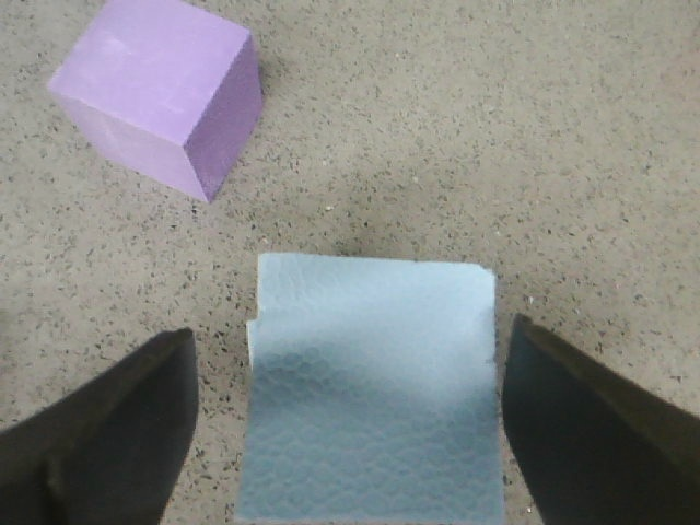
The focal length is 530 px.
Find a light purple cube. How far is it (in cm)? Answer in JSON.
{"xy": [159, 81], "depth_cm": 21.2}
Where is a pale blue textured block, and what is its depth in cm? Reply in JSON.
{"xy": [373, 421], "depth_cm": 11.4}
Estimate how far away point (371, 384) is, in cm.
11.7
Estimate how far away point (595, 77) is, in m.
0.304
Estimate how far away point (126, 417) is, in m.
0.080
